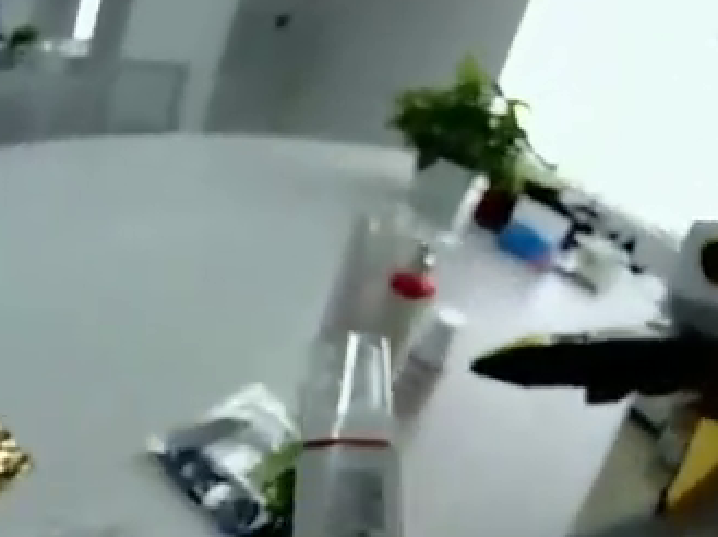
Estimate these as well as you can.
Q1. Is the potted plant at (465, 132) set back farther from the camera than the pump bottle at (409, 293)? Reply YES or NO.
A1. YES

Q2. Please determine whether the spot at pixel (60, 413) is closer to the camera than the spot at pixel (618, 134). Reply YES or NO.
A2. YES

Q3. How do the white tube at (428, 359) and the spot at pixel (572, 36) compare, which is closer to the camera?
A3. The white tube at (428, 359)

Q4. Depth reading at the spot at pixel (601, 287)?
A4. Around 104.7cm

Q5. Which is closer: the spot at pixel (225, 29), the spot at pixel (147, 105)?
A5. The spot at pixel (147, 105)

Q6. Let me know the depth of the spot at pixel (51, 485).
A6. Around 22.9cm

